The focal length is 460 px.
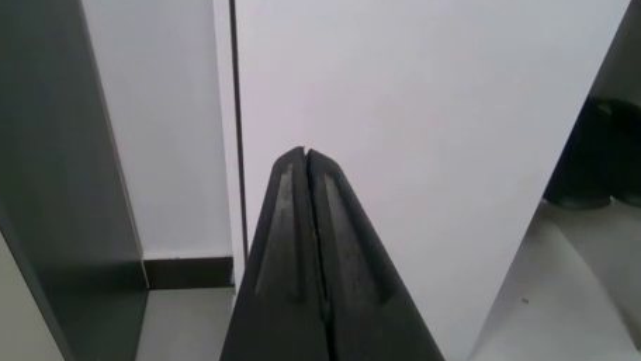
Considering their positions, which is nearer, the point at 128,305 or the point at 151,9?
the point at 151,9

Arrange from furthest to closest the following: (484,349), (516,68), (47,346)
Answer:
(484,349) > (47,346) > (516,68)

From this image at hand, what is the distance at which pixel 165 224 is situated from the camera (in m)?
0.711

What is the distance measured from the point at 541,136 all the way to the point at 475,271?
146 millimetres

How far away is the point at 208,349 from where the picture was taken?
0.701 m

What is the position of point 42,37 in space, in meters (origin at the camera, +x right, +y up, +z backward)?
(-0.260, 0.135, -0.407)

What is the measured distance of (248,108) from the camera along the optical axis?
310mm

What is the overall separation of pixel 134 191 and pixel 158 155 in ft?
0.253

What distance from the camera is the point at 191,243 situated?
74.2cm

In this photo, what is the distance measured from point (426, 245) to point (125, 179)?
17.66 inches

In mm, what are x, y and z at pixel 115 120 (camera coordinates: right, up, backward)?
(-274, 81, -593)

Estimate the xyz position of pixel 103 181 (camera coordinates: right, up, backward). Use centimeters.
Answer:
(-27.7, -0.2, -56.4)

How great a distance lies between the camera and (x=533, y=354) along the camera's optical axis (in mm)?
583

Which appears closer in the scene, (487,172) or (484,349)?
(487,172)

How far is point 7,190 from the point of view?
1.128ft

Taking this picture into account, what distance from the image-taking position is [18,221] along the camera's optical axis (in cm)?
35.9

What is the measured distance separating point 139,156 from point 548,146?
0.503m

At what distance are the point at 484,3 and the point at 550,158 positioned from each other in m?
0.142

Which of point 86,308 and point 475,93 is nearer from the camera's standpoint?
point 475,93

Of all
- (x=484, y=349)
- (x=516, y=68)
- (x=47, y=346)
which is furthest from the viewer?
(x=484, y=349)

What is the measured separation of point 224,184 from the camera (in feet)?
2.222

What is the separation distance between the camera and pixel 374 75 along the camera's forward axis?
307 millimetres

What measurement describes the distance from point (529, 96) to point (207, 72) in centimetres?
38.0
